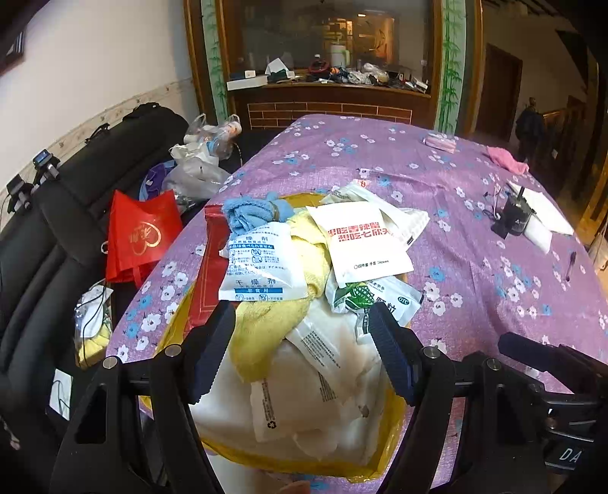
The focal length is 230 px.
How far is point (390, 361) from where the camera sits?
0.262ft

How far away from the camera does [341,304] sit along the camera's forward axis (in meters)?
0.159

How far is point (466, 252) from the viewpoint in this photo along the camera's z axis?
0.894 feet

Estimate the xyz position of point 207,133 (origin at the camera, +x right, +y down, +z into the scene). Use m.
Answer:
(-0.494, -0.607, 1.054)

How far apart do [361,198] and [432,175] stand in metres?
0.244

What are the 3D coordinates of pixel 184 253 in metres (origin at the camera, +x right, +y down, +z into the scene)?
(-0.157, 0.006, 0.287)

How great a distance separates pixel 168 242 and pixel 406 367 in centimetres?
71.2

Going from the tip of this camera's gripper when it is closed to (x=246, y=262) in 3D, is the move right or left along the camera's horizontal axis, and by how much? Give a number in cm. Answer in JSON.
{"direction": "left", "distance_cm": 3.6}

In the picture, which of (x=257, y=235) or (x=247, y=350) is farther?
(x=257, y=235)

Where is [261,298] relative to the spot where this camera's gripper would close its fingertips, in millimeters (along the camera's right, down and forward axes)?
(-27, -1, 26)

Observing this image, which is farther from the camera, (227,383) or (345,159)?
(345,159)

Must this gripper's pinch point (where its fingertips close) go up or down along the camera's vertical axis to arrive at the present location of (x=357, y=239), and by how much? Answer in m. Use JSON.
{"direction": "up", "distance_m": 0.042}

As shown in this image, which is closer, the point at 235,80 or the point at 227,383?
the point at 227,383

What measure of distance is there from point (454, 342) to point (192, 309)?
248mm

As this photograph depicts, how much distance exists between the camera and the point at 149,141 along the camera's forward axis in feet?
3.051

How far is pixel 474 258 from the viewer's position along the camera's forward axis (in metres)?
0.262

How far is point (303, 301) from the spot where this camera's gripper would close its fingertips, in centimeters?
2.7

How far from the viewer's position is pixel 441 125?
1130mm

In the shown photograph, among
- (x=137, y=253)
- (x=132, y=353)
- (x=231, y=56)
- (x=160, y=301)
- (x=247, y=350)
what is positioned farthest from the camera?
(x=231, y=56)

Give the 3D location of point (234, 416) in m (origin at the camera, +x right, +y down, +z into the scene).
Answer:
(-0.055, 0.137, 0.150)

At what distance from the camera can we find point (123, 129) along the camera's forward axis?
80.4 cm

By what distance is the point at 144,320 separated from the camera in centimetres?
21.5

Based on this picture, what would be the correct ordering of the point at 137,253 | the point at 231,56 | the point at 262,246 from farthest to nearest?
the point at 231,56
the point at 137,253
the point at 262,246

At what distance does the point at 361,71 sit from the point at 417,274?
1244 mm

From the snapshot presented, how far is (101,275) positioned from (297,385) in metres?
0.915

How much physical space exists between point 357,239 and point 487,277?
0.213m

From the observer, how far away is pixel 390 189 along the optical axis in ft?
1.229
